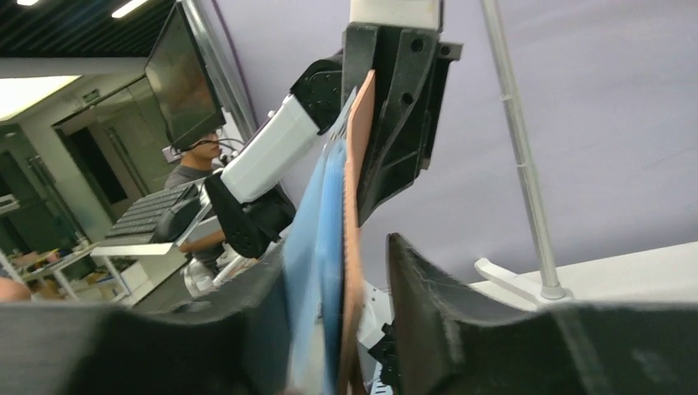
Q1. What is the distance between the camera and the point at (514, 223) (cm)? Round it. Leave out the unit.
A1. 71

Q2. What's the depth to the point at (577, 25) (cm)? Round it. Leave out the unit.
A2. 57

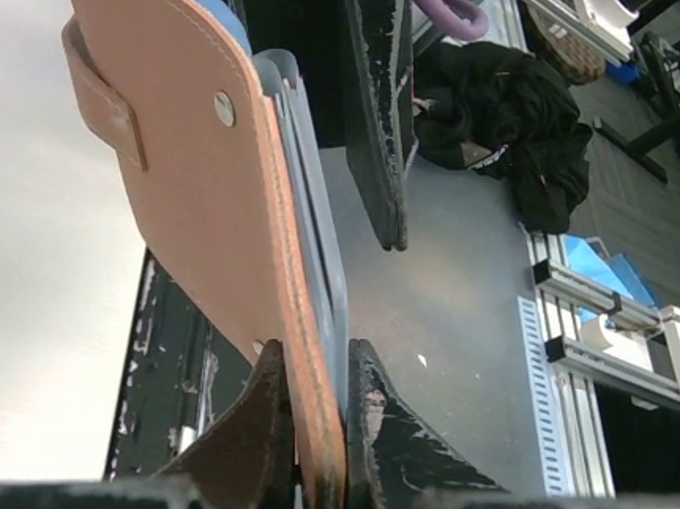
Q3. What is the distance between the camera and the point at (433, 401) (cm)? Round it. Leave out the unit.
A3. 69

Q4. What's the depth to the point at (636, 286) (cm)? Round it. Leave out the unit.
A4. 245

